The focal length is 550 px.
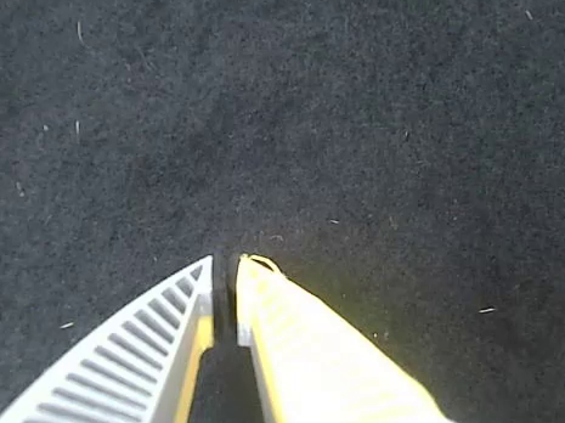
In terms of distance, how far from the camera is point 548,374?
16.4cm

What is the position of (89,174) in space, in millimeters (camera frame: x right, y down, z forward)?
(-52, -10, 147)

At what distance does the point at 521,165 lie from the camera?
17.0 centimetres

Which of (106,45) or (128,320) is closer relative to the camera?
(128,320)

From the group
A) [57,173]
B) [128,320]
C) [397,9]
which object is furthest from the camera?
[397,9]

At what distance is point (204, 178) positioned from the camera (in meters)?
0.15

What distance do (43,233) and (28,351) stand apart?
3.0 cm

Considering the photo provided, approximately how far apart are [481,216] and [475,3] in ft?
0.22

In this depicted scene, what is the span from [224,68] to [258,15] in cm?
1.9

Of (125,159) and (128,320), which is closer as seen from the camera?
(128,320)

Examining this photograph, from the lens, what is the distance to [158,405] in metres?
0.09

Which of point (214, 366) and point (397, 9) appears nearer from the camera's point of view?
point (214, 366)

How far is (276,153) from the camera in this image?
6.16 inches

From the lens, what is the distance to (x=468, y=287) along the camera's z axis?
0.16 metres

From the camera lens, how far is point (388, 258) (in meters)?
0.16

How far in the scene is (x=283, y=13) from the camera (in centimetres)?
16.1

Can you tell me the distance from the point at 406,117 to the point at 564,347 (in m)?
0.08

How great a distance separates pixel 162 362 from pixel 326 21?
112 millimetres

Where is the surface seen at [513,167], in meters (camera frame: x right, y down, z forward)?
(0.068, -0.013, 0.169)

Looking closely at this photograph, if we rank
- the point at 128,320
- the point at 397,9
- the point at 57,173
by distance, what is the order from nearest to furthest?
the point at 128,320 → the point at 57,173 → the point at 397,9

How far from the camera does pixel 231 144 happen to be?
0.507 ft

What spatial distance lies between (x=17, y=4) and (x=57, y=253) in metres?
0.07

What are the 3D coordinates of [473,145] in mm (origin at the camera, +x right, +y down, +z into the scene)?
(56, -20, 167)
